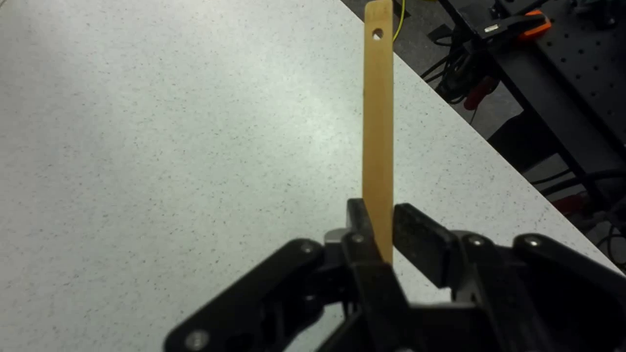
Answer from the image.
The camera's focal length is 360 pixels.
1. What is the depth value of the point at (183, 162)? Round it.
Approximately 32 cm.
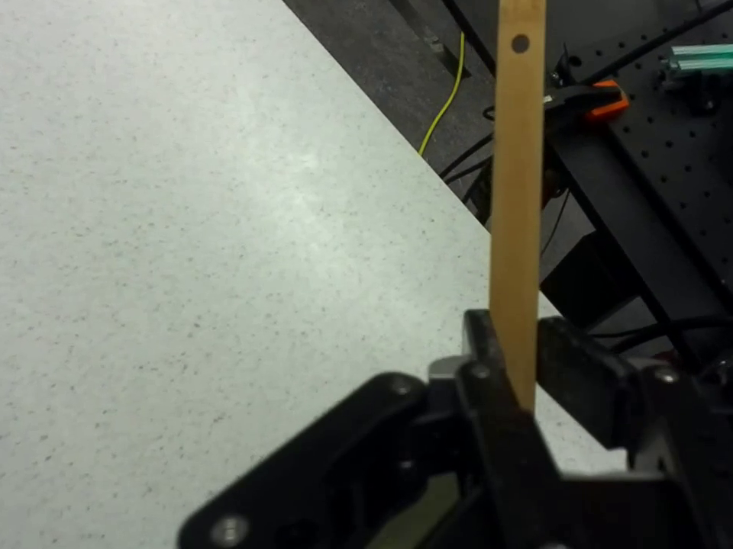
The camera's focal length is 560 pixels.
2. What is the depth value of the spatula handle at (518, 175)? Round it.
Approximately 16 cm.
